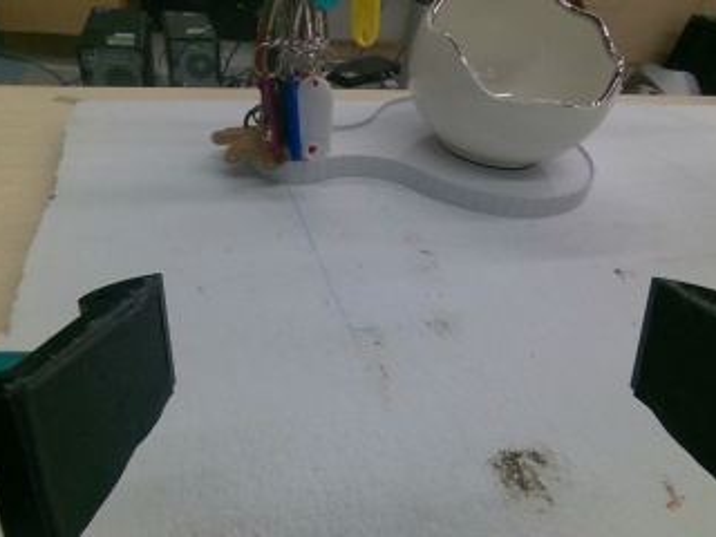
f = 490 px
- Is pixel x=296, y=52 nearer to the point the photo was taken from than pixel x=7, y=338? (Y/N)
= N
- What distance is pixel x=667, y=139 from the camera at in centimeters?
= 46.4
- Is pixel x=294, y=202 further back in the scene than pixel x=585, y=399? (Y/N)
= Y
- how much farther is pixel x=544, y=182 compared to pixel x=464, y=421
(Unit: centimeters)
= 13.9
